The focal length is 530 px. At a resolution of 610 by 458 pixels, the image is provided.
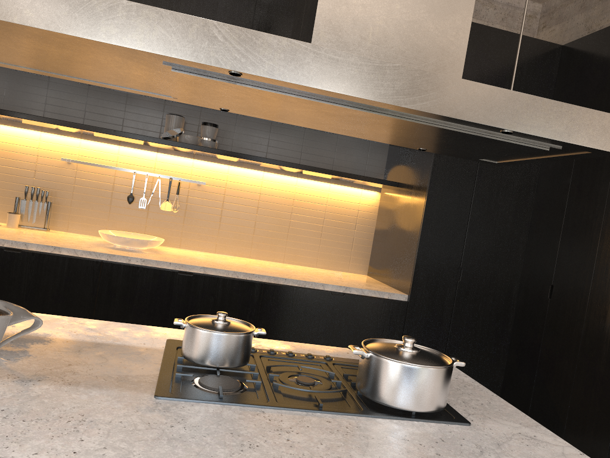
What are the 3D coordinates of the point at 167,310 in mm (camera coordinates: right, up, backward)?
(-937, -556, -3588)

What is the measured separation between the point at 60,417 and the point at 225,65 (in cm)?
79

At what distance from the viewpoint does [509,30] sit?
5063 mm

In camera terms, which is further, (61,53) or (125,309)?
(125,309)

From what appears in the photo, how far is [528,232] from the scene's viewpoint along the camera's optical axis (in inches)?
161

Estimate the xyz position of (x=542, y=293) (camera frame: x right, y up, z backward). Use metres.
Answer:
(1.72, -0.47, -3.83)

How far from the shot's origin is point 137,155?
4.45 metres

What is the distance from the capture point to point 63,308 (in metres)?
3.46

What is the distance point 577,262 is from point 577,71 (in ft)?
4.61

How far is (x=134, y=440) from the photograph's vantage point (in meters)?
1.01

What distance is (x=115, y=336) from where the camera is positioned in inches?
65.6

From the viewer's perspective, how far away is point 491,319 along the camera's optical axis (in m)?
4.08

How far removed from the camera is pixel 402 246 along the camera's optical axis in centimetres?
421

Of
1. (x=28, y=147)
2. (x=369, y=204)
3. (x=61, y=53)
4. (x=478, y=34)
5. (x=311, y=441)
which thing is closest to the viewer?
(x=311, y=441)

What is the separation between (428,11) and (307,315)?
9.15 feet

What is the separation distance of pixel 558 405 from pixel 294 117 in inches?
119

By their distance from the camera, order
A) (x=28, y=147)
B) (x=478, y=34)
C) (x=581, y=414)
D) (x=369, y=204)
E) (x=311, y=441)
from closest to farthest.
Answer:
(x=311, y=441)
(x=581, y=414)
(x=478, y=34)
(x=28, y=147)
(x=369, y=204)

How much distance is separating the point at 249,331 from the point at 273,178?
326 cm

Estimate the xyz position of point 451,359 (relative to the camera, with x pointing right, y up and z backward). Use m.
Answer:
(0.41, -0.36, -1.47)

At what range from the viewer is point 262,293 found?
3.72 m

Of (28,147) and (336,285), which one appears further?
(28,147)

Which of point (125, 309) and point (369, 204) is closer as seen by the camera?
point (125, 309)

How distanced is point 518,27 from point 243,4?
293 cm
